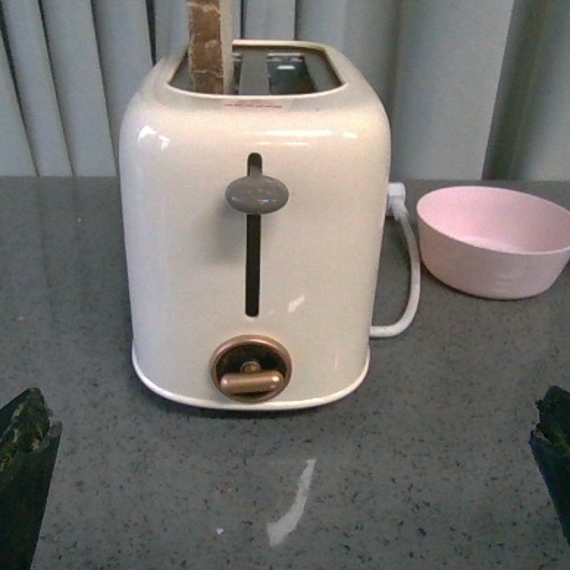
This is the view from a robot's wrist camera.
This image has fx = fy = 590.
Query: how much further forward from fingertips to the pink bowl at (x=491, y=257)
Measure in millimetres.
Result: 264 millimetres
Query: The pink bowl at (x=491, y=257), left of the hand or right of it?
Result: right
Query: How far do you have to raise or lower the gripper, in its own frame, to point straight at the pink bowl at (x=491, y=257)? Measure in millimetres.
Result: down 116 millimetres
